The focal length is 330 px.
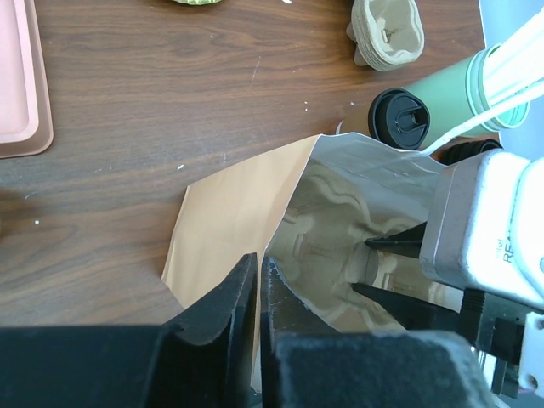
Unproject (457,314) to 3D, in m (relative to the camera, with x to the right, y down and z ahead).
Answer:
(0.082, 0.049, 0.149)

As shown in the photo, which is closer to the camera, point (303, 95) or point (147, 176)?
point (147, 176)

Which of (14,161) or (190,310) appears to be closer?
(190,310)

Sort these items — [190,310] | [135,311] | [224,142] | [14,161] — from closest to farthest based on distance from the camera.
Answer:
[190,310] < [14,161] < [135,311] < [224,142]

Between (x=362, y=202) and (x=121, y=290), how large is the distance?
269 mm

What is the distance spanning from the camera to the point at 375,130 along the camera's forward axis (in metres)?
0.400

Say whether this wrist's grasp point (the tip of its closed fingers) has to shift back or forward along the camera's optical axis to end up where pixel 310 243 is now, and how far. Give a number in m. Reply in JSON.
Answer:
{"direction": "forward", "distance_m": 0.118}

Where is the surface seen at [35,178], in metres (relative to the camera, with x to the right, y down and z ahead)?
(-0.237, -0.028, 0.321)

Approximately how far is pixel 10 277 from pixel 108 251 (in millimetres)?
85

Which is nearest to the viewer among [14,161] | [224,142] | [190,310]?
[190,310]

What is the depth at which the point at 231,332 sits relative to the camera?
68mm

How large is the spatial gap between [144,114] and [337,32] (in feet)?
1.019

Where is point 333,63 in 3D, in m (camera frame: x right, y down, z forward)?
(0.083, -0.212, 0.488)

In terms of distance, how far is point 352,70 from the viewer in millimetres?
504

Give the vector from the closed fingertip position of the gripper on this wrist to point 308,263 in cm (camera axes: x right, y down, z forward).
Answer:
(3.3, 2.1, 11.8)

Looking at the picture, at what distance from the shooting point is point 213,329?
7.1 centimetres

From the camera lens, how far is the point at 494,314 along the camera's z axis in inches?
5.50

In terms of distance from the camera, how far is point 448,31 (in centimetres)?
61.0

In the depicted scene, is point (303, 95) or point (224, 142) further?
point (303, 95)

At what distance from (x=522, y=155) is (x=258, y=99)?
61.7cm

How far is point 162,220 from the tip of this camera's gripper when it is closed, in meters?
0.256

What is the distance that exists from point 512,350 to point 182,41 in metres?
0.417

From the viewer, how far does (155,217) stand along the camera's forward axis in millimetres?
369

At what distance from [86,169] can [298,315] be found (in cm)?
33.5

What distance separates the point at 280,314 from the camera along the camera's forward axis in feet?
0.270

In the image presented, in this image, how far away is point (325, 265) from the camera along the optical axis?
263 millimetres

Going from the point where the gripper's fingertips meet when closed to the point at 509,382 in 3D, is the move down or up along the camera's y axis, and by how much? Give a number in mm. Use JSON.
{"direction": "down", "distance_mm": 50}
